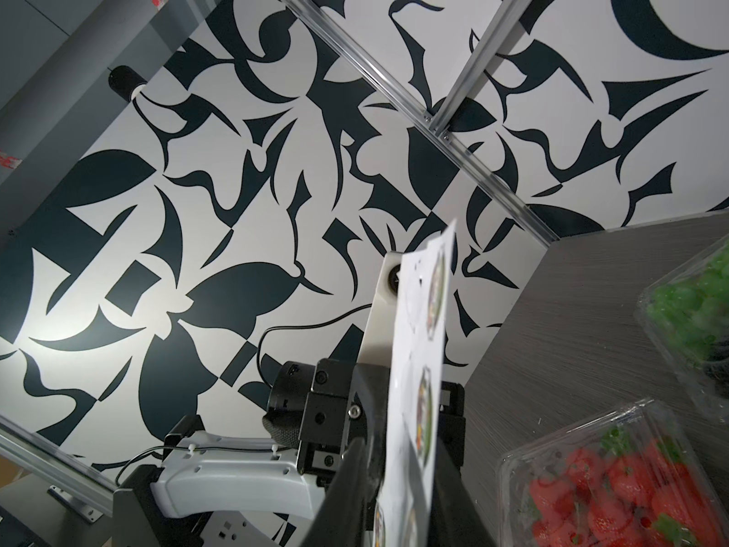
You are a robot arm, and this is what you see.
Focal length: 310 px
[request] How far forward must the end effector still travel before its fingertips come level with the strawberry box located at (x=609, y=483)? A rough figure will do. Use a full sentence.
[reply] For the fingertips to be even with the strawberry box located at (x=609, y=483), the arm must advance 12 centimetres.
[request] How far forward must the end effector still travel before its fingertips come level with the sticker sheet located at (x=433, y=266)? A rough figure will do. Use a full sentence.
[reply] For the fingertips to be even with the sticker sheet located at (x=433, y=266), the arm must advance 1 centimetre.
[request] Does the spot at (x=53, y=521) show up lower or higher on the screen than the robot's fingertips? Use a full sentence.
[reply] In the image, the spot at (x=53, y=521) appears lower than the robot's fingertips.
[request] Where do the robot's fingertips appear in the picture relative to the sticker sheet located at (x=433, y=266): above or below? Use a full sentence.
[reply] In the picture, the robot's fingertips are below the sticker sheet located at (x=433, y=266).
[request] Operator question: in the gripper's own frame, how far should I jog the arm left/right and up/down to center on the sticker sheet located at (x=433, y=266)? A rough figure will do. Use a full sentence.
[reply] The sideways and vertical offset from the gripper's axis to the sticker sheet located at (x=433, y=266) is 1 centimetre to the right and 5 centimetres up.
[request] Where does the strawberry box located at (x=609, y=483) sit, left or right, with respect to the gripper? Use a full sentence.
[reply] The lateral correction needed for the strawberry box located at (x=609, y=483) is to the right.
